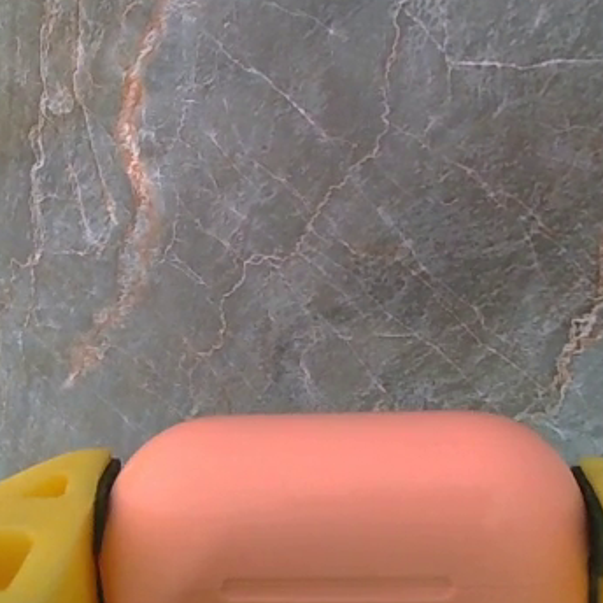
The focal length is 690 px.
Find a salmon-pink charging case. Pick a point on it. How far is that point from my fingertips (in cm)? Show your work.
Where the fingertips would meet: at (358, 492), depth ~ 9.3 cm
Salmon-pink charging case: at (386, 537), depth ~ 6.7 cm
Ahead = object depth - fingertip depth = 6.7 - 9.3 = -2.6 cm
Right of the fingertips ~ 0.3 cm
Down from the fingertips ~ -0.6 cm
Total distance = sqrt(ahead**2 + right**2 + down**2) = sqrt((-2.6)**2 + 0.3**2 + (-0.6)**2) = 2.7 cm
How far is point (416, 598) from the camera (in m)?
0.067
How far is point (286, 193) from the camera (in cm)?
14.3
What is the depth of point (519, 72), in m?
0.109
